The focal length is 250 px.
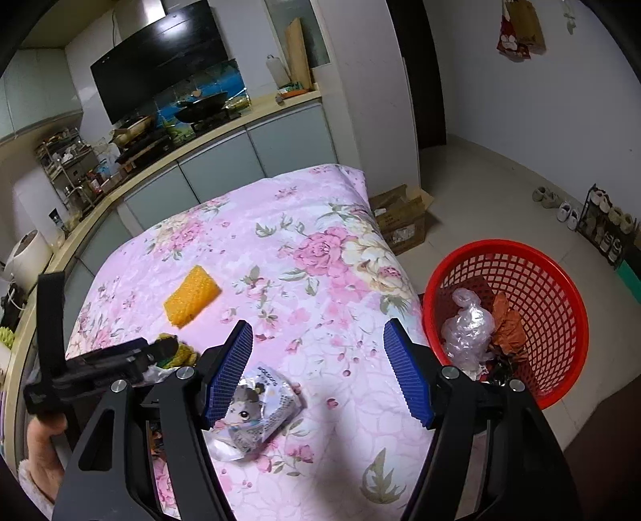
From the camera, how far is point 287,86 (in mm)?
1253

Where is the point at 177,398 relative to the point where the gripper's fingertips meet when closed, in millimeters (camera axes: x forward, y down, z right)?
(-70, 5, -45)

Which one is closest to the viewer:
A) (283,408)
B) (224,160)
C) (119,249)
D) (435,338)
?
(283,408)

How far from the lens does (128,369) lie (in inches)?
5.16

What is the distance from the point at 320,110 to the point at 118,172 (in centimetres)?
129.5

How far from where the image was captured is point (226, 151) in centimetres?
102.2

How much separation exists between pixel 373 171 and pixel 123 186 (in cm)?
123.2

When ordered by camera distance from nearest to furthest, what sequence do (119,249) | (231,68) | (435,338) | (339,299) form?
(435,338)
(339,299)
(119,249)
(231,68)

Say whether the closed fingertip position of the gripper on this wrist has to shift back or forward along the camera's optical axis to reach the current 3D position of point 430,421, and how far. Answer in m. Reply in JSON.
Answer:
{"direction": "back", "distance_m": 0.071}

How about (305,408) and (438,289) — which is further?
(438,289)

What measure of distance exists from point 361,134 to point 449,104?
5.278 feet

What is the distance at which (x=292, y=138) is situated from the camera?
1.091 m

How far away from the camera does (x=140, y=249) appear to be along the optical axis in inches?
17.60

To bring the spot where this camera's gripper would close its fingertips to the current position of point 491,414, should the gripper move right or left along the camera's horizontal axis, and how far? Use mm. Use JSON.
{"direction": "right", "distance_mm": 58}

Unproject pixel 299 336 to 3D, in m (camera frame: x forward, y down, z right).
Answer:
(0.221, 0.068, -0.017)

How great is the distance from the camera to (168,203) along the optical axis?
106.3 centimetres

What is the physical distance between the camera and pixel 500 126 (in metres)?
1.329

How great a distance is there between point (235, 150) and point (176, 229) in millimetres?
752

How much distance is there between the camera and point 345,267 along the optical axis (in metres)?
0.261

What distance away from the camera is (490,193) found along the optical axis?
51.53 inches

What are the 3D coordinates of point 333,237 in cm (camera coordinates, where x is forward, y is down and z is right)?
(30.8, -3.3, 1.9)

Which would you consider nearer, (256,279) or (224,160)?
(256,279)

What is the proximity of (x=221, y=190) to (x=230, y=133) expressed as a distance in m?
0.294

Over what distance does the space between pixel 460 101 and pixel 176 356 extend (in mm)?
2470

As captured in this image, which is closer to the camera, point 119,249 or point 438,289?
point 438,289

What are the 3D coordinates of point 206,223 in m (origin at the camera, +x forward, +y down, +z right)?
(0.432, -0.076, -0.212)

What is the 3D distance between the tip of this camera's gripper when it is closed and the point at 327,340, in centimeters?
8.7
